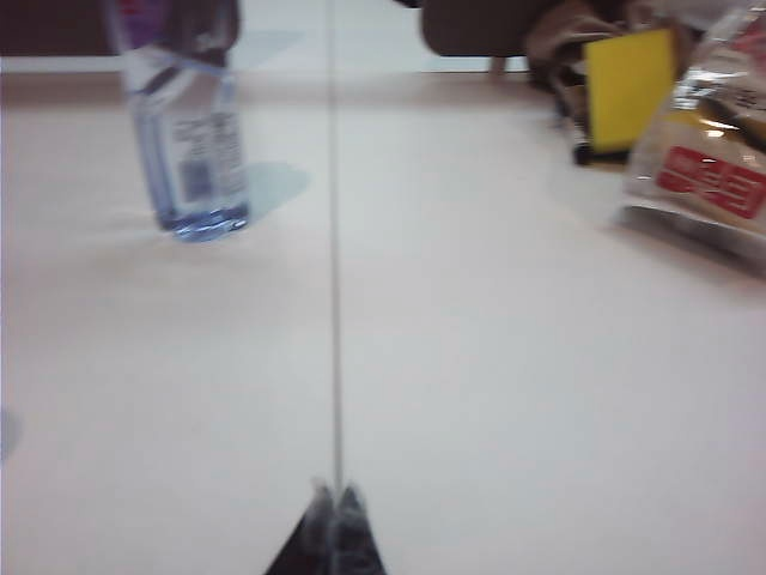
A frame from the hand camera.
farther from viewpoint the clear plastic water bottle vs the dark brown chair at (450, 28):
the dark brown chair
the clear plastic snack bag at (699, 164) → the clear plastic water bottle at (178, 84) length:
13 inches
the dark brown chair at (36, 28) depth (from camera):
23 inches
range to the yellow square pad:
18 inches
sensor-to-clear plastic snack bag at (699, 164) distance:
14 inches
